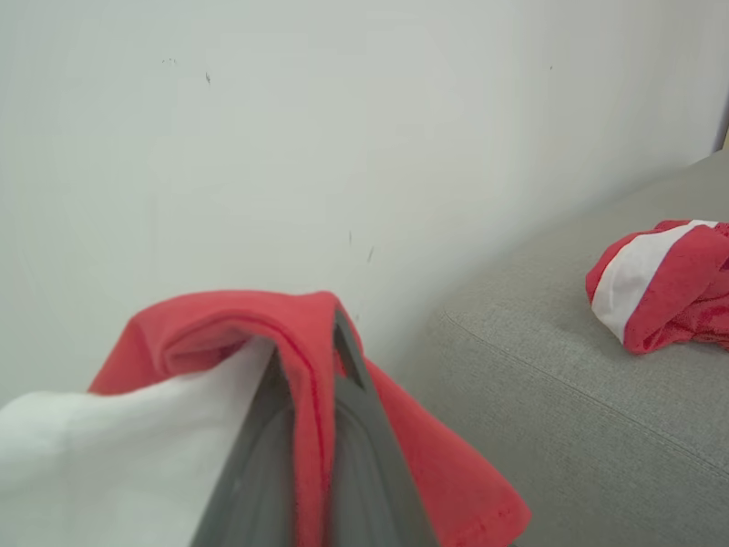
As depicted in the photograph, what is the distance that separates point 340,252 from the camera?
0.590m

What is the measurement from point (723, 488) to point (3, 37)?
634mm

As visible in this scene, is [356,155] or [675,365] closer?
[675,365]

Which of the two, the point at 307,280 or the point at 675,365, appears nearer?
the point at 675,365

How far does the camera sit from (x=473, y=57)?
1.985 ft

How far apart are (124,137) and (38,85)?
74 millimetres

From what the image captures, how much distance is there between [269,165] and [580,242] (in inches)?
17.29

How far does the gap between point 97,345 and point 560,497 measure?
488 mm

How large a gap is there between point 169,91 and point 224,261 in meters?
0.181

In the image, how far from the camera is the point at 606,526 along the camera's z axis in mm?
384

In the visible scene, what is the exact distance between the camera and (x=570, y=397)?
0.411 meters

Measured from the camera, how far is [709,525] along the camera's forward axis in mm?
331

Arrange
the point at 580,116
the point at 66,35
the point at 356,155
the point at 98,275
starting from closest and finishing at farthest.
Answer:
the point at 66,35, the point at 98,275, the point at 356,155, the point at 580,116

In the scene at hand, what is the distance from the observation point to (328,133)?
509 mm

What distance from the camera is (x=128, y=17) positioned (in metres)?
0.344

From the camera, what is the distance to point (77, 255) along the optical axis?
0.380m

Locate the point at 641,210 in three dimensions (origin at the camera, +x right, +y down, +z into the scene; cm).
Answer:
(43.5, -9.8, 73.8)

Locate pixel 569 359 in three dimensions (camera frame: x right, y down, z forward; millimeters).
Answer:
(195, 83, 430)

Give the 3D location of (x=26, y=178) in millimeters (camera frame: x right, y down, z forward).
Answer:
(-282, -82, 333)

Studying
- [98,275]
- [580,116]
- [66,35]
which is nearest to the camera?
[66,35]

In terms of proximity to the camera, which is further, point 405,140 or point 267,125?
point 405,140

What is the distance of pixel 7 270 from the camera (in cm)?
34.6

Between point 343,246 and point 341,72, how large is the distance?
0.209 meters
